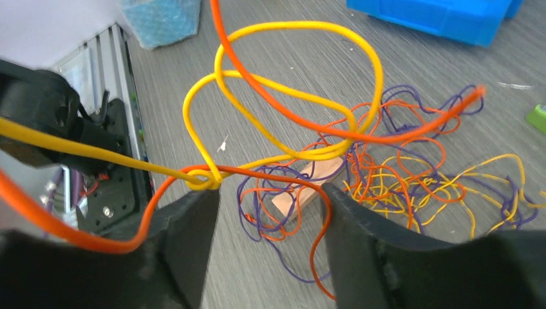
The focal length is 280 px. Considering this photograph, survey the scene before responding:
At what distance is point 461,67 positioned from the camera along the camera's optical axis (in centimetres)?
27.2

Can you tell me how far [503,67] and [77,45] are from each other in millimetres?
678

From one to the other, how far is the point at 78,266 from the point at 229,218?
247 mm

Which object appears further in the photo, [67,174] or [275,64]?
[67,174]

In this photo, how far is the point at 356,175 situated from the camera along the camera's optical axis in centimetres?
26.2

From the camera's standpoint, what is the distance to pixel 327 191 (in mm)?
128

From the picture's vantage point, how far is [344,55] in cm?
32.5

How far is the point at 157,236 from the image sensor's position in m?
0.074

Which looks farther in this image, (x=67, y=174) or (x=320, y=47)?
(x=67, y=174)

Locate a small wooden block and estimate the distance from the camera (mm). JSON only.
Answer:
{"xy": [326, 168], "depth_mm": 261}

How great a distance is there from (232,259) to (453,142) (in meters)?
0.230

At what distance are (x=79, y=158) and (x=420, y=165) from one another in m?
0.365

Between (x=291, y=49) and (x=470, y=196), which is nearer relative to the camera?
(x=470, y=196)

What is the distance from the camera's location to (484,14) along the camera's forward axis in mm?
225

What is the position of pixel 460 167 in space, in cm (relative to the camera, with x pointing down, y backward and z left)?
(1.0, -23.6, -15.9)

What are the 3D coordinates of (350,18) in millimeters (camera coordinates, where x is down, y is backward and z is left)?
(-170, -345, -95)

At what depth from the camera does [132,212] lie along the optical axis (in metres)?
0.324

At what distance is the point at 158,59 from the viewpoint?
443 mm
